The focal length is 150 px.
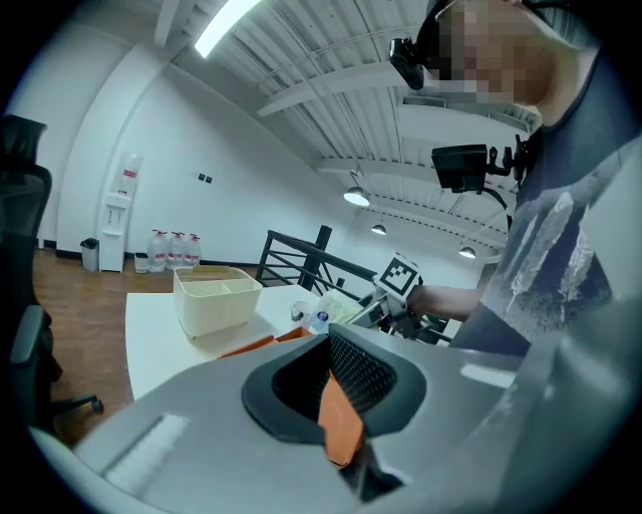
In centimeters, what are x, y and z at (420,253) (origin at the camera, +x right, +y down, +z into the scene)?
(303.8, -8.6, 422.0)

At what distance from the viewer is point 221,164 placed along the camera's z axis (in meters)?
1.87

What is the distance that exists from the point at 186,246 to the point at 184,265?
27.1 centimetres

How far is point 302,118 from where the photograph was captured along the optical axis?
2193 mm

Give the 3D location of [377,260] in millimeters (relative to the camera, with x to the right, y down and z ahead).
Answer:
(1763, 137, 4695)

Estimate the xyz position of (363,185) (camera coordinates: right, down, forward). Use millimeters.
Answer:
(1181, -2057, 4064)

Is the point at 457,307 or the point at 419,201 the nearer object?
the point at 457,307

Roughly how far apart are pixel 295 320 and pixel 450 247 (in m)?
5.34

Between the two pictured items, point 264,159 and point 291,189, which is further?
point 291,189

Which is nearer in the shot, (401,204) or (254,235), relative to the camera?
(254,235)

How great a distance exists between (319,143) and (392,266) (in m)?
3.55

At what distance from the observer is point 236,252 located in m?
2.56

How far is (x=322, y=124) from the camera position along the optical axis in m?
2.27

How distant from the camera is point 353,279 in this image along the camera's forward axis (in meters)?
4.28

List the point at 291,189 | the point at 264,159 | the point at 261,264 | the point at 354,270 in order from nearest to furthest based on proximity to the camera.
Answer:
the point at 354,270
the point at 261,264
the point at 264,159
the point at 291,189

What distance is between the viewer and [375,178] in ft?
11.29

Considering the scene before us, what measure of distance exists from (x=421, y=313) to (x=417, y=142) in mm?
2899

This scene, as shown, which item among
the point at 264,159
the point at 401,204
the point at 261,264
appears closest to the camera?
the point at 261,264

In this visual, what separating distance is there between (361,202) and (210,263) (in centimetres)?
304.0

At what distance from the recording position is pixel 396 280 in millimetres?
257

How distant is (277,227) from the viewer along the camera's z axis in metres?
3.12

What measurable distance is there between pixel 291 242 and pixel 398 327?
1.35 m

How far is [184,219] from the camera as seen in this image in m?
1.69
